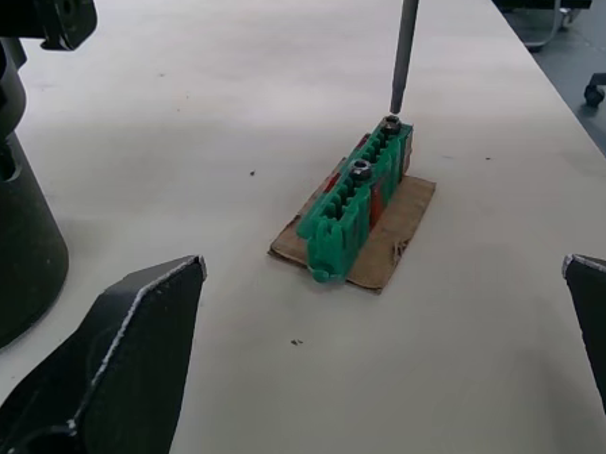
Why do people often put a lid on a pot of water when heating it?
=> A lid keeps the heat in, so the water boils sooner.
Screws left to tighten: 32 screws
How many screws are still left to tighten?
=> There are 32 screws left to tighten.
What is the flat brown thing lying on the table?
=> It looks like a piece of cardboard.
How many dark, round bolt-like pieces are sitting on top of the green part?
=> There are two of them.
I want to know how far the small green-and-brown block near 359,193 is from the camera. Answer in cm.
=> ~11.7 centimetres.
Let me know whether the point at 95,258 is farther from the camera than 30 centimetres.
=> No.
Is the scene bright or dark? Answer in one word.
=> Bright
